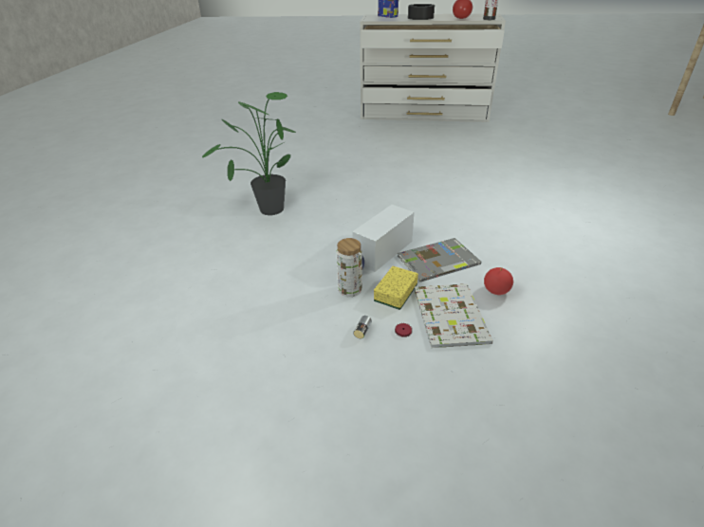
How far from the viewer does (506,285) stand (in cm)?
107.0

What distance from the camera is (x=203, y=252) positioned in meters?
1.277

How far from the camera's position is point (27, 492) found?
0.731 metres

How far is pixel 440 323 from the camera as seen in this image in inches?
40.04

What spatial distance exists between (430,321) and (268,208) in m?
0.664

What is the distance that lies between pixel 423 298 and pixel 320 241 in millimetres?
378

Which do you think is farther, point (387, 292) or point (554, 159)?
point (554, 159)

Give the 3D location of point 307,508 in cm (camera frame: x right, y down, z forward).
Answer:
(-6.9, 38.3, 70.7)

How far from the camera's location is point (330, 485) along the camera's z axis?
735 millimetres

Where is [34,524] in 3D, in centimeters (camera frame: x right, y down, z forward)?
(-49.0, 40.3, 69.1)

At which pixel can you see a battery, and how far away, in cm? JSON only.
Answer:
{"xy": [362, 327], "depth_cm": 99.1}

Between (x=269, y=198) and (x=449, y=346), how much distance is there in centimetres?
72.8

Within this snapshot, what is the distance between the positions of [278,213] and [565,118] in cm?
148.8

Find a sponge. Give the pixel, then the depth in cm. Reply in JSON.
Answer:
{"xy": [396, 287], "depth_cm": 108.0}

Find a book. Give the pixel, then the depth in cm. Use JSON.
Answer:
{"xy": [452, 316], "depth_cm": 103.6}

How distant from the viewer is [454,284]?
3.696ft

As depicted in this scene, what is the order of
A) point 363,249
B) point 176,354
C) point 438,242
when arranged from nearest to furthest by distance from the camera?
1. point 176,354
2. point 363,249
3. point 438,242

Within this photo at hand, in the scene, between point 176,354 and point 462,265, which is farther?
point 462,265

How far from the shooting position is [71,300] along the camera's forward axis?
1.116 meters

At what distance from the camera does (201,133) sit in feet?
6.719

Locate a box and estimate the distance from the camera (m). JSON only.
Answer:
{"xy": [384, 235], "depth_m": 1.159}
